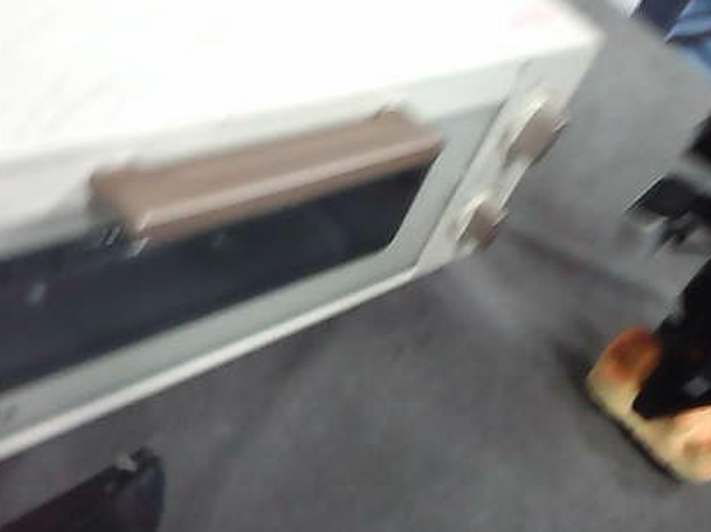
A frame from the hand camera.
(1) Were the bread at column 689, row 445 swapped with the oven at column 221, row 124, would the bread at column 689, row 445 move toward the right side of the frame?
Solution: no
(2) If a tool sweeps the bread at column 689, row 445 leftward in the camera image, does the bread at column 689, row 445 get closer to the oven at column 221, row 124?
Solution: yes
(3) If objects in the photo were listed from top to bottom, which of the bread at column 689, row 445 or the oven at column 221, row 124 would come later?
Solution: the bread
